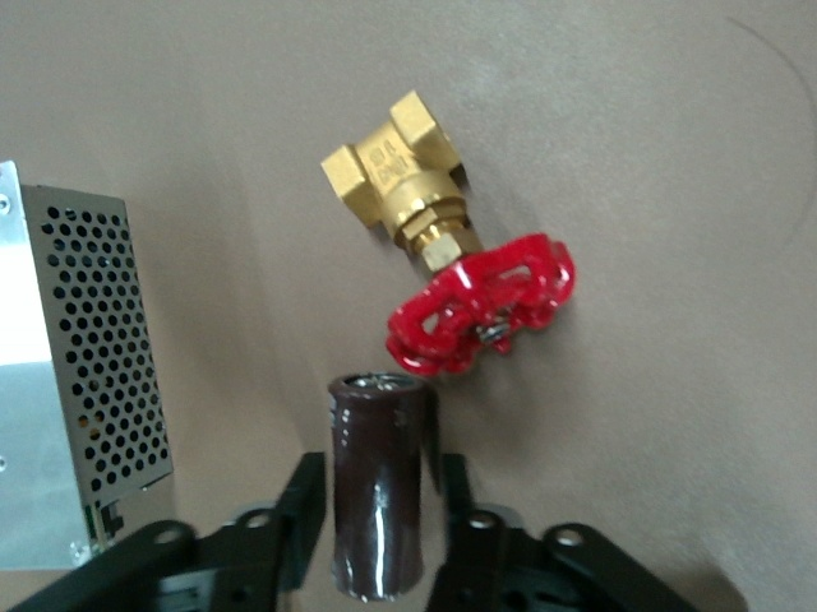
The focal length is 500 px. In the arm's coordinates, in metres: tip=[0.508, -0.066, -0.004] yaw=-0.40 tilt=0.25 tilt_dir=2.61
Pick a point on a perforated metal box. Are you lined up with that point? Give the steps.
Perforated metal box: pixel (83, 436)
Spot straight below the gripper: (381, 498)
Error right in the image ≈ -0.092 m
Error up in the image ≈ 0.024 m
Image right, in the arm's axes = (cos(yaw), sin(yaw)) = (cos(-0.40), sin(-0.40)) = (0.921, -0.389)
Image up, in the arm's axes = (-sin(yaw), cos(yaw)) = (0.389, 0.921)
Move = error right × image right + error up × image up = -0.092 × (0.921, -0.389) + 0.024 × (0.389, 0.921) = (-0.075, 0.058) m
Goal = tip + move = (0.508, -0.066) + (-0.075, 0.058) = (0.433, -0.008) m
Length of the move = √((-0.075)² + 0.058²) = 0.095 m
Lined up (within 0.02 m)? 0.095 ≥ 0.02, so no
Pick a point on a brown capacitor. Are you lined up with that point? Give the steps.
Brown capacitor: pixel (378, 408)
Spot straight below the gripper: (381, 498)
Error right in the image ≈ 0.008 m
Error up in the image ≈ 0.037 m
Image right, in the arm's axes = (cos(yaw), sin(yaw)) = (cos(-0.40), sin(-0.40)) = (0.921, -0.389)
Image up, in the arm's axes = (-sin(yaw), cos(yaw)) = (0.389, 0.921)
Move = error right × image right + error up × image up = 0.008 × (0.921, -0.389) + 0.037 × (0.389, 0.921) = (0.022, 0.031) m
Goal = tip + move = (0.508, -0.066) + (0.022, 0.031) = (0.530, -0.035) m
Length of the move = √(0.022² + 0.031²) = 0.038 m
Lined up (within 0.02 m)? 0.038 ≥ 0.02, so no
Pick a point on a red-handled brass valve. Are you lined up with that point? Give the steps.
Red-handled brass valve: pixel (389, 177)
Spot straight below the gripper: (381, 498)
Error right in the image ≈ 0.012 m
Error up in the image ≈ 0.101 m
Image right, in the arm's axes = (cos(yaw), sin(yaw)) = (cos(-0.40), sin(-0.40)) = (0.921, -0.389)
Image up, in the arm's axes = (-sin(yaw), cos(yaw)) = (0.389, 0.921)
Move = error right × image right + error up × image up = 0.012 × (0.921, -0.389) + 0.101 × (0.389, 0.921) = (0.050, 0.088) m
Goal = tip + move = (0.508, -0.066) + (0.050, 0.088) = (0.558, 0.022) m
Length of the move = √(0.050² + 0.088²) = 0.101 m
Lined up (within 0.02 m)? 0.101 ≥ 0.02, so no
